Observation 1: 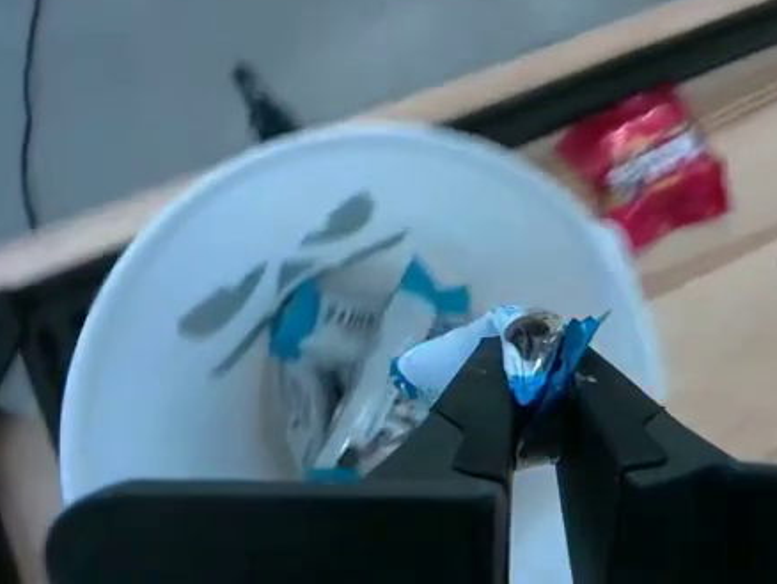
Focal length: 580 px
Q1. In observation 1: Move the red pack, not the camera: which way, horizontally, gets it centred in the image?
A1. left

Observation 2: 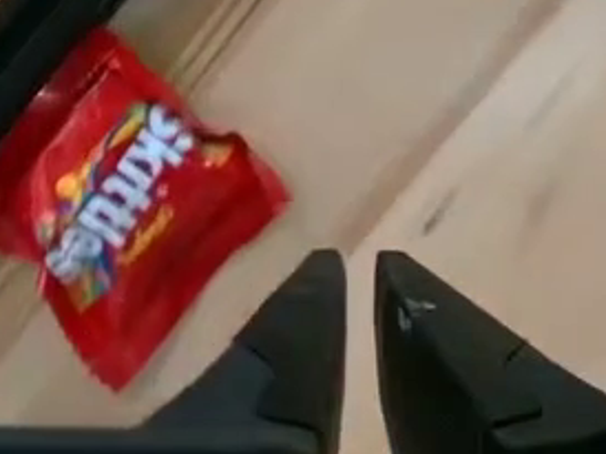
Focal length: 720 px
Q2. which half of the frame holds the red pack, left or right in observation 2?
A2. left

